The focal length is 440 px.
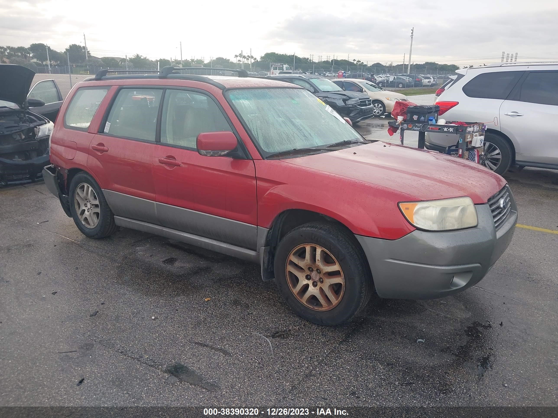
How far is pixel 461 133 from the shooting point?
20.2ft

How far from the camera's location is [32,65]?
24797 mm

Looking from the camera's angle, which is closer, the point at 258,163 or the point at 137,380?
the point at 137,380

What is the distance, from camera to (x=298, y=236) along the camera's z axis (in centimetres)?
308

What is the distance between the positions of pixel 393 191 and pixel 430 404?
1246 mm

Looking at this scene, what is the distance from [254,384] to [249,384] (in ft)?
0.10

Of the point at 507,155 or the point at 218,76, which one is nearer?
the point at 218,76

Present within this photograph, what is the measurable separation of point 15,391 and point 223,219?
5.78 ft

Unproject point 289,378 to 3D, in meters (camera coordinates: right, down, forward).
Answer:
(0.06, 1.00, 2.62)

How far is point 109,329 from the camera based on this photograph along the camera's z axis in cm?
312

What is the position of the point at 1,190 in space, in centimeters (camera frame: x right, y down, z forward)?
(-454, -30, 722)

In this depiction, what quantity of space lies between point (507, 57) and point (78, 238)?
74950mm

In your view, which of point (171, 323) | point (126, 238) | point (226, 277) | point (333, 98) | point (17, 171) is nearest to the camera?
point (171, 323)

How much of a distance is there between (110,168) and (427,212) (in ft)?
9.97

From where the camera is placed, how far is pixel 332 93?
14516mm

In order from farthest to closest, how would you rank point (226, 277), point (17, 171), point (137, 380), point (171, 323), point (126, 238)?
point (17, 171), point (126, 238), point (226, 277), point (171, 323), point (137, 380)

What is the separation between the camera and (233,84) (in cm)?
383

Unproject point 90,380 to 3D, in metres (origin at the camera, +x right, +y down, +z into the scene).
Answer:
(-1.10, 1.00, 2.58)

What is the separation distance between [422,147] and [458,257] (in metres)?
4.62

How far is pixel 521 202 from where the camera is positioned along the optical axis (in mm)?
6270

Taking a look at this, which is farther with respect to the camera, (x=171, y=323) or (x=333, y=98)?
(x=333, y=98)

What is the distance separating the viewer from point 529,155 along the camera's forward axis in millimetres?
6918

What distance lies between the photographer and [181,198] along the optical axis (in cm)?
379
